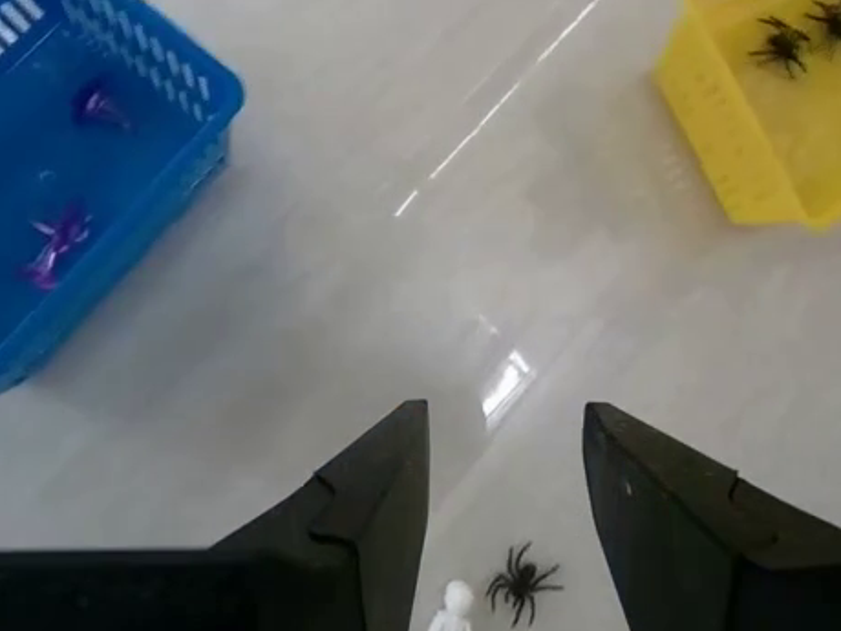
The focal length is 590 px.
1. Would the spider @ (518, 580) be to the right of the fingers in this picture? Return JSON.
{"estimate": true}
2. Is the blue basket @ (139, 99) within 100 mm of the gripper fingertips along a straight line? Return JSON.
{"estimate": false}
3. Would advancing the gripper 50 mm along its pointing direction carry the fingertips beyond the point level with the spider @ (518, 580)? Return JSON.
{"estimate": false}
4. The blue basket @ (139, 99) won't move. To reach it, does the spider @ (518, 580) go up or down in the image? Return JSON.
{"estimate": "up"}
